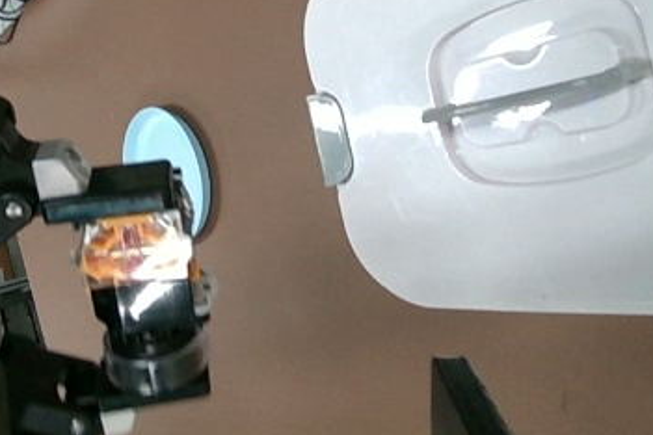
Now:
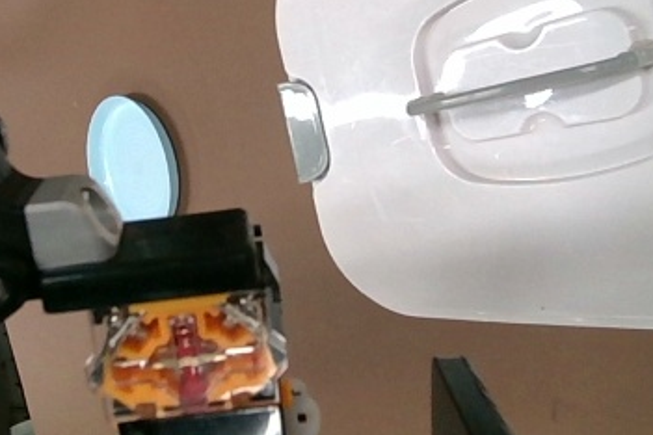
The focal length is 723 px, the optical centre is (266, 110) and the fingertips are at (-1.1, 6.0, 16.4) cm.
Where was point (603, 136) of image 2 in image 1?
[595, 142]
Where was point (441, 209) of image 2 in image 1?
[454, 208]
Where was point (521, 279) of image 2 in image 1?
[526, 272]
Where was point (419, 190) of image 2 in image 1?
[434, 192]
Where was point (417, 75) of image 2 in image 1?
[432, 88]
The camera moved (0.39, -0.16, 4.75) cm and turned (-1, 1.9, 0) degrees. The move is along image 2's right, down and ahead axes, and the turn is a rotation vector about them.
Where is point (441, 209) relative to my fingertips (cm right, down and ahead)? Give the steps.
Match in image 1: (454, 208)
Lens distortion: small, but the point shifts too little to triangulate reliably
Depth ~ 39.4 cm
Right of the camera = (x - centre x) * depth / focal length = (441 - 266) * 39.4 / 723 = 9.5 cm
Down from the camera = (y - centre y) * depth / focal length = (209 - 110) * 39.4 / 723 = 5.4 cm
Offset = (right, down, depth) - fingertips = (9.5, 5.4, 39.4) - (-1.1, 6.0, 16.4) = (10.6, -0.6, 23.0) cm
Between the fingers? no
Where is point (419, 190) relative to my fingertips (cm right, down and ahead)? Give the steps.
Match in image 1: (434, 192)
Lens distortion: small
With the camera's turn undone = (434, 192) rotated by (1, -1.9, 0) degrees = (409, 179)
Parallax in y = 179 - 190 = -11 px
Pixels from centre = 179 - 110 = 69 px
Depth = (focal length * move down - pixels from centre * move ahead) / parallax = (723 * (-0.16) - 69 * 4.75) / (-11) = (-115.68 - 327.75) / (-11) = -443.43 / (-11) = 40.3 cm
Right of the camera = (x - centre x) * depth / focal length = (419 - 266) * 40.3 / 723 = 8.5 cm
Down from the camera = (y - centre y) * depth / focal length = (190 - 110) * 40.3 / 723 = 4.5 cm
Offset = (right, down, depth) - fingertips = (8.5, 4.5, 40.3) - (-1.1, 6.0, 16.4) = (9.6, -1.5, 23.9) cm
Between the fingers? no
